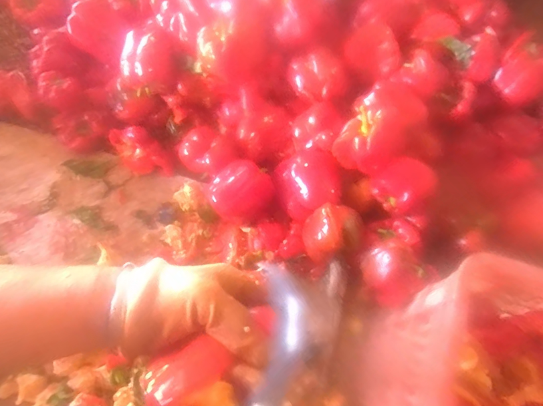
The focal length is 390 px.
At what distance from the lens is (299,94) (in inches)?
26.59

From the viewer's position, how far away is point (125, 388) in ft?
1.799

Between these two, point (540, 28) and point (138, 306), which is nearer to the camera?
point (138, 306)

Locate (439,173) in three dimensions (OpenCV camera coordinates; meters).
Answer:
(0.285, -0.050, 0.663)

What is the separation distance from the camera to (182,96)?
703mm

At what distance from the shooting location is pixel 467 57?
696 mm

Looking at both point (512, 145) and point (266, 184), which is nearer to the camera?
point (266, 184)

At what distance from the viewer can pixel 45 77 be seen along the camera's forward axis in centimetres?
67.4

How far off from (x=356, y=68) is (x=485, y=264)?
1.305 ft

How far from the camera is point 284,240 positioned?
649mm

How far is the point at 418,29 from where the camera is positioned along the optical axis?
2.404 feet

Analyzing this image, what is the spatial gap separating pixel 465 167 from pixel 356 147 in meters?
0.217

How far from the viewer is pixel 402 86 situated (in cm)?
66.5

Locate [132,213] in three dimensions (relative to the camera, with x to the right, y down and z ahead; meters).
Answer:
(-0.250, 0.019, 0.698)

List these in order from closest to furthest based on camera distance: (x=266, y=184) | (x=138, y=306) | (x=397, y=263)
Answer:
(x=138, y=306), (x=397, y=263), (x=266, y=184)

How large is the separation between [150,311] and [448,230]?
0.532m

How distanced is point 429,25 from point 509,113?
0.723 ft

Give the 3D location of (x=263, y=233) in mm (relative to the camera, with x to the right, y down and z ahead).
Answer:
(-14, 52, 666)

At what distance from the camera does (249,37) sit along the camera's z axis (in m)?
0.632

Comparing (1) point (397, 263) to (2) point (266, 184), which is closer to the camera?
(1) point (397, 263)

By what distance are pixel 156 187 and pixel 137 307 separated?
473 millimetres

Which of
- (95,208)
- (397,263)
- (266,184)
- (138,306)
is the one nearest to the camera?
(138,306)

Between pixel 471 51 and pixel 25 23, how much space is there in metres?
0.902
